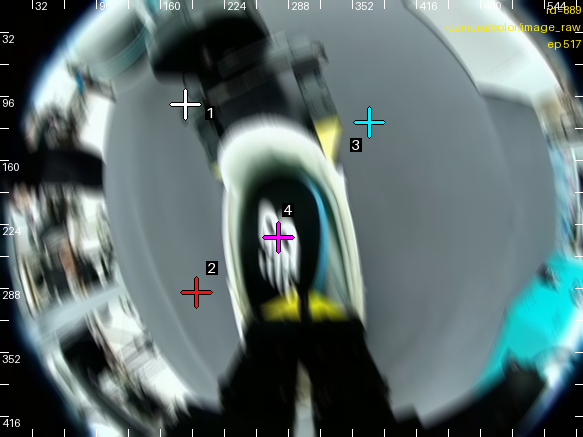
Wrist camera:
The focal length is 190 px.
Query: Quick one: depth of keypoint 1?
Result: 183 mm.
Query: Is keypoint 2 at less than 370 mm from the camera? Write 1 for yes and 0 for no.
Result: 1
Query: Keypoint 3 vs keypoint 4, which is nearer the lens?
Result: Keypoint 4.
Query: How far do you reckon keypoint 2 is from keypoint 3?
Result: 284 mm.
